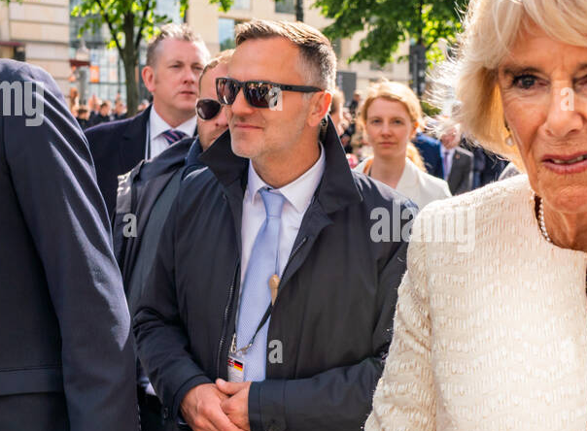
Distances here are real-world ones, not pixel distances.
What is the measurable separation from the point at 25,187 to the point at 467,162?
7431 mm

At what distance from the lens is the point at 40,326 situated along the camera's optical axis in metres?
3.13

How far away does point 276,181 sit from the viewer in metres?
3.85

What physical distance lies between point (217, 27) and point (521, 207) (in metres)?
41.4

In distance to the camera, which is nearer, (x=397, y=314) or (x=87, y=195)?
(x=397, y=314)

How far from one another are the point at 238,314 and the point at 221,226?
32cm

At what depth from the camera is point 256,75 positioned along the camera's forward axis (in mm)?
3882

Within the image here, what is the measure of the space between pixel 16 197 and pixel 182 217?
84 cm

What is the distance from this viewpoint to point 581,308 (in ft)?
6.12

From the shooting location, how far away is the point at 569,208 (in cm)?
187

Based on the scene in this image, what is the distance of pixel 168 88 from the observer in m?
6.33

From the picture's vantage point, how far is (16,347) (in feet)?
10.1

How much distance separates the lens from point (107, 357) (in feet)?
10.0

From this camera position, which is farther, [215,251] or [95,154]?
[95,154]

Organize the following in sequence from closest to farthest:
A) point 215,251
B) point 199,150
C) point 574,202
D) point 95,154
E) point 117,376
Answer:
1. point 574,202
2. point 117,376
3. point 215,251
4. point 199,150
5. point 95,154

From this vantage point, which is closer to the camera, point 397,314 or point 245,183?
point 397,314

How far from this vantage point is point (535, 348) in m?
1.83

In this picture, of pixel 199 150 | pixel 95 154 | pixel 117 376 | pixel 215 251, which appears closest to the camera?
pixel 117 376

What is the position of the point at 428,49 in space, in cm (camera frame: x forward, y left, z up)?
(2764, -352, 435)

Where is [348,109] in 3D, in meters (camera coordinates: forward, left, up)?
(27.70, -1.44, 2.76)

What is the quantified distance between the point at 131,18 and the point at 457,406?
737 inches

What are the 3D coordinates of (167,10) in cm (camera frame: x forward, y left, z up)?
(4074, 461, 763)

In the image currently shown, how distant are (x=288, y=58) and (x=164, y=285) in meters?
0.94
